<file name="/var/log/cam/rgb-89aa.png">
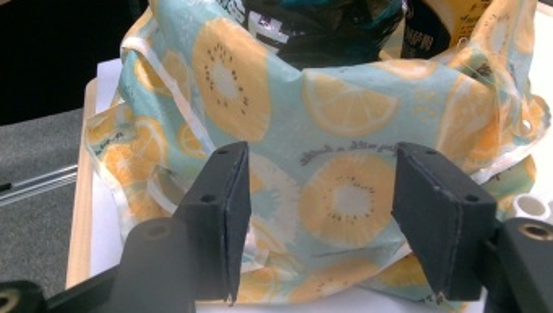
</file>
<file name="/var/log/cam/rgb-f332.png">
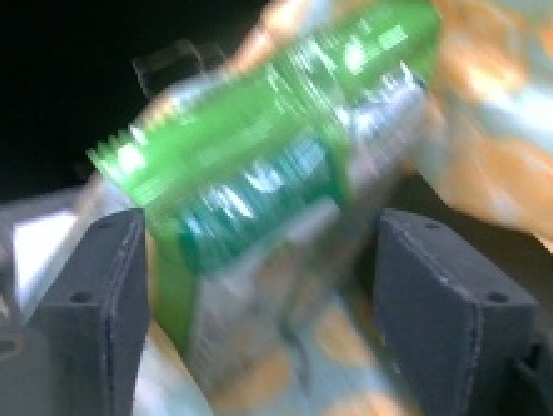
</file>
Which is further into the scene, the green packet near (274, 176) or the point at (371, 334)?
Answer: The point at (371, 334) is the farther one.
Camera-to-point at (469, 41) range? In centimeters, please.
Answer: Close to 19 cm.
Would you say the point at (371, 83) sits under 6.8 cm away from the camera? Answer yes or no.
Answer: no
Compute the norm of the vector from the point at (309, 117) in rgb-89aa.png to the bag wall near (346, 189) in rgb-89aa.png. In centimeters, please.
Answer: ~3 cm
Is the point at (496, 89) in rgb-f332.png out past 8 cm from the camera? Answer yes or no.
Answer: yes
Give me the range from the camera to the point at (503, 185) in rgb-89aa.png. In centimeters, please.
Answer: That's 18 cm.
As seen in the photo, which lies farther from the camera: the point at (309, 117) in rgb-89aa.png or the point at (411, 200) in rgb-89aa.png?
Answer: That's the point at (309, 117) in rgb-89aa.png.
